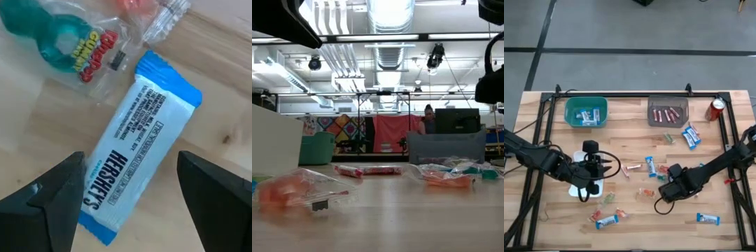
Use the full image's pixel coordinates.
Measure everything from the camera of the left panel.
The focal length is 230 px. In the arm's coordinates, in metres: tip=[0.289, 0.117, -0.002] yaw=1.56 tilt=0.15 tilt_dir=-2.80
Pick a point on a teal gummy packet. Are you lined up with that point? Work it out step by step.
Teal gummy packet: at (61, 38)
Going straight down, the gripper lands at: (137, 162)
Error right in the image ≈ -0.035 m
Error up in the image ≈ 0.057 m
Image right, in the arm's axes = (cos(yaw), sin(yaw)) = (cos(1.56), sin(1.56)) = (0.011, 1.000)
Image up, in the arm's axes = (-sin(yaw), cos(yaw)) = (-1.000, 0.011)
Move = error right * image right + error up * image up = -0.035 * (0.011, 1.000) + 0.057 * (-1.000, 0.011) = (-0.057, -0.034) m
New position = tip + move = (0.289, 0.117) + (-0.057, -0.034) = (0.232, 0.083) m
Distance to move = sqrt((-0.057)^2 + (-0.034)^2) = 0.066 m
Lined up (within 0.02 m)? 0.066 >= 0.02, so no
